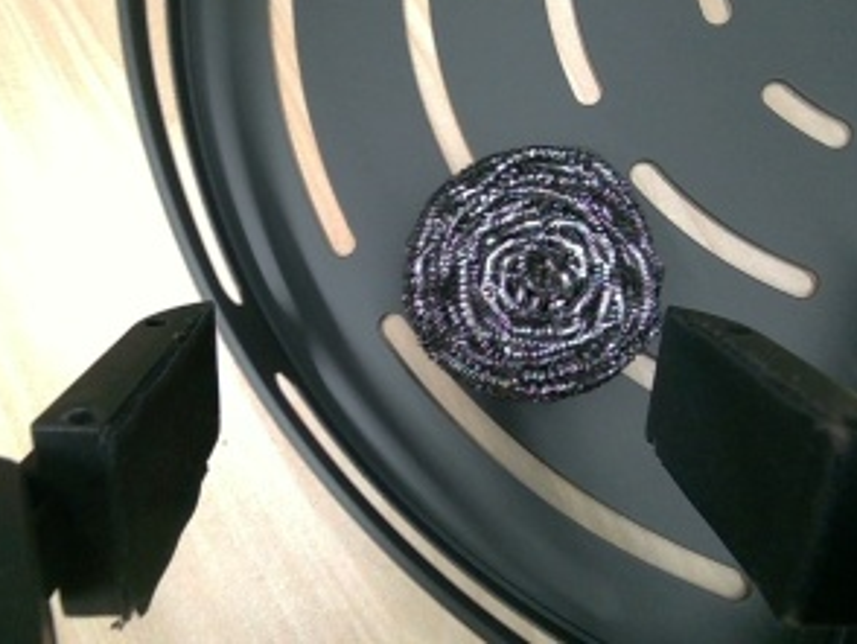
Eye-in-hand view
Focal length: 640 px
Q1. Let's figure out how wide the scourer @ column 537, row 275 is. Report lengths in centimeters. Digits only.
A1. 5.5

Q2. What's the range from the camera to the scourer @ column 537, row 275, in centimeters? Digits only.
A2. 13.6

